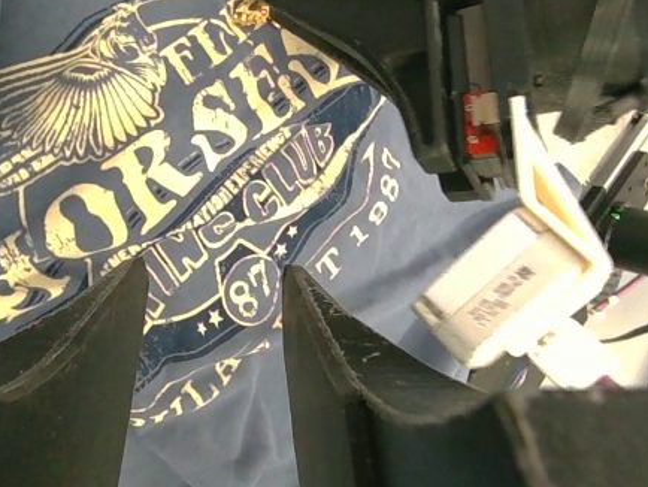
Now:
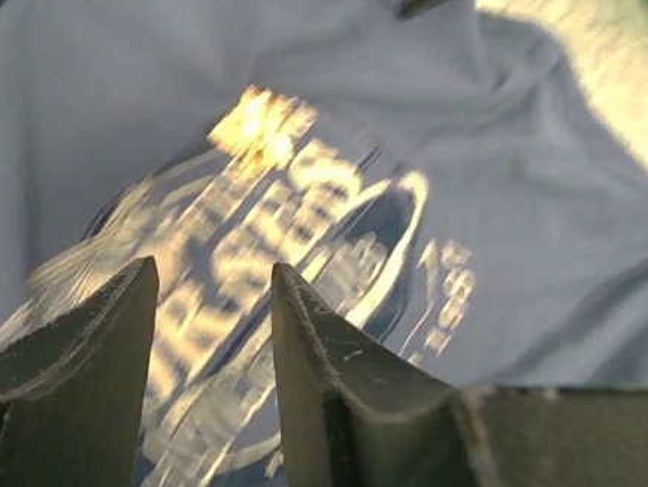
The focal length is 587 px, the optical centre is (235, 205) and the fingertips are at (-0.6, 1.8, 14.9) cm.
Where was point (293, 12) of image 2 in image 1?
out of view
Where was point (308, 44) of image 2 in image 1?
out of view
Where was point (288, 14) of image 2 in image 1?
out of view
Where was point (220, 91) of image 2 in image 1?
out of view
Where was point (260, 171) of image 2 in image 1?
[254, 21]
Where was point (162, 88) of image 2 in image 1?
out of view
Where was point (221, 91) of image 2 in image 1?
out of view
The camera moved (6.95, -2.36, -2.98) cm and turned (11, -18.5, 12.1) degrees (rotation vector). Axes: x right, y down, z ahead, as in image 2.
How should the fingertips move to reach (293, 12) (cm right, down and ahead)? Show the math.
Same point in image 1: out of view, so can't triangulate
Depth: about 29.6 cm
Right of the camera = (x - centre x) * depth / focal length = (293 - 235) * 29.6 / 587 = 2.9 cm
Down from the camera = (y - centre y) * depth / focal length = (12 - 205) * 29.6 / 587 = -9.7 cm
Offset = (right, down, depth) - fingertips = (2.9, -9.7, 29.6) - (-0.6, 1.8, 14.9) = (3.5, -11.5, 14.7) cm
If I closed now, would that point be between the fingertips? no
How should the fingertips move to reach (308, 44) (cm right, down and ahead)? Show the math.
Same point in image 1: out of view, so can't triangulate
Depth: about 29.4 cm
Right of the camera = (x - centre x) * depth / focal length = (308 - 235) * 29.4 / 587 = 3.7 cm
Down from the camera = (y - centre y) * depth / focal length = (44 - 205) * 29.4 / 587 = -8.1 cm
Offset = (right, down, depth) - fingertips = (3.7, -8.1, 29.4) - (-0.6, 1.8, 14.9) = (4.3, -9.9, 14.5) cm
If I closed now, would that point be between the fingertips? no
